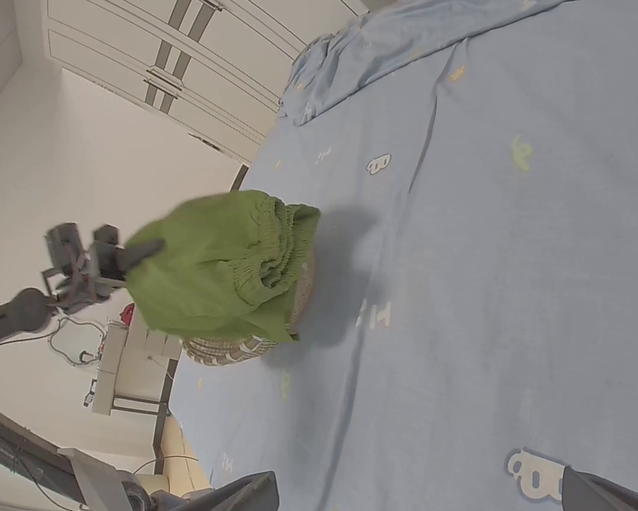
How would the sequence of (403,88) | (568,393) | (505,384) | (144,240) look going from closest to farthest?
(568,393) → (505,384) → (144,240) → (403,88)

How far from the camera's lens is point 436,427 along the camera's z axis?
21.4 centimetres

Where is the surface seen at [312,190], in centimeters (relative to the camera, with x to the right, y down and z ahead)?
(-1.6, -12.9, 63.1)

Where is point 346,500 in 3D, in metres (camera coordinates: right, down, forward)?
(0.013, 0.246, 0.254)

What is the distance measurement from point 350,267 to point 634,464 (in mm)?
364

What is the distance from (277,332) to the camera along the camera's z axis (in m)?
0.385

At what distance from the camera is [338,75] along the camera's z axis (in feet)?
2.603

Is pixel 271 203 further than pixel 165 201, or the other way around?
pixel 165 201

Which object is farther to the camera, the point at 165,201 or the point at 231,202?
the point at 165,201

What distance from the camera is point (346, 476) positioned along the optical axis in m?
0.268

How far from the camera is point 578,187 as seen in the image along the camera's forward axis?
0.202 metres

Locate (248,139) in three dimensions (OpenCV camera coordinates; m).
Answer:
(-0.493, -0.780, 2.143)

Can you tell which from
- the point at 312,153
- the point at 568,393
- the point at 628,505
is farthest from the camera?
the point at 312,153

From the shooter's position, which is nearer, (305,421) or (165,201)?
(305,421)

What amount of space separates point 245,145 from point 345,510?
2.288 metres

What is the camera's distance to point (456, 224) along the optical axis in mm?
295

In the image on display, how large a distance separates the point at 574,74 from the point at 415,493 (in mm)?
465

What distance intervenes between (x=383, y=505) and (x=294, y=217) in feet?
1.162

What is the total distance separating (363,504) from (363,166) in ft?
1.538

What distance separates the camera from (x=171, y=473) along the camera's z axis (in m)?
2.489

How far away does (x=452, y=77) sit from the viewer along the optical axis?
0.431 metres

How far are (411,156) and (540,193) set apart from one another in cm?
20.9

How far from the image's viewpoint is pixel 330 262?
17.94 inches
